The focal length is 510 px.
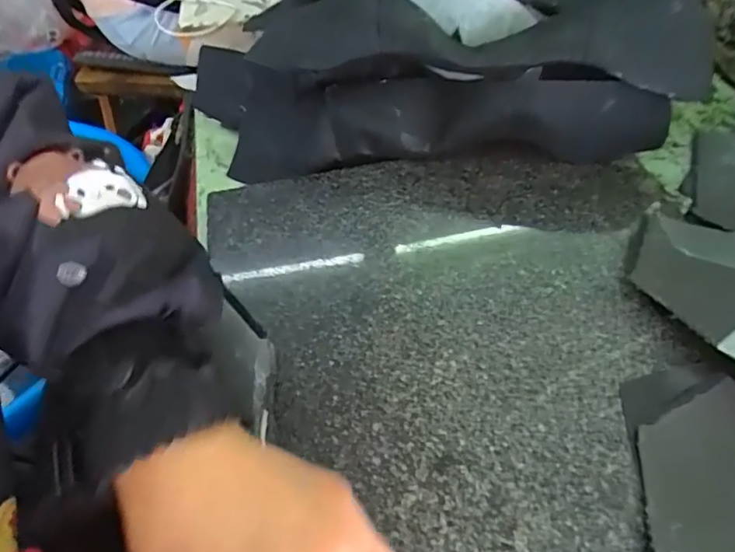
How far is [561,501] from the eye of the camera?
250mm

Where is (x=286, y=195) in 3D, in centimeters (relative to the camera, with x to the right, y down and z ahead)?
(-6.1, -6.1, 38.4)

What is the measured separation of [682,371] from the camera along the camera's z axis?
0.937 feet

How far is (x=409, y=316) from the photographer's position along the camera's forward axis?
1.038ft

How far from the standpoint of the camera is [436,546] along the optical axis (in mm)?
241

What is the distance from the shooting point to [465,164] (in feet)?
1.308

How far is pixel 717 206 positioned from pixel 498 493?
0.249 m

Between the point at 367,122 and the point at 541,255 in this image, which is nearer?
the point at 541,255

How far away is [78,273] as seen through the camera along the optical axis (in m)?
0.217

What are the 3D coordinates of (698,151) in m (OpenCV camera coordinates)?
(0.234, -0.088, 0.359)

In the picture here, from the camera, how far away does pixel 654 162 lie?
1.458 ft

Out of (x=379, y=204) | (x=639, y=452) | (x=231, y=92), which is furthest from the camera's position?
(x=231, y=92)

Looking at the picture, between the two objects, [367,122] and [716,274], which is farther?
[367,122]

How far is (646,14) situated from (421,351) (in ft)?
0.955

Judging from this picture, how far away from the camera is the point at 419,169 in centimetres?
39.8

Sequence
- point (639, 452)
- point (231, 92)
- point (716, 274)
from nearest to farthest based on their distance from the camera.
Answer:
1. point (639, 452)
2. point (716, 274)
3. point (231, 92)

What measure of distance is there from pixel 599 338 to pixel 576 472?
0.084 m

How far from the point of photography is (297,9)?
43.2 centimetres

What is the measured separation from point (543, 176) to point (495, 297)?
0.409 ft

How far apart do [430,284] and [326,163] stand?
0.155 meters

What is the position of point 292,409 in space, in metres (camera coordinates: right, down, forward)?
(-0.042, 0.074, 0.284)

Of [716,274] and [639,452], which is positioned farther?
[716,274]

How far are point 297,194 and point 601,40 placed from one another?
0.240 metres
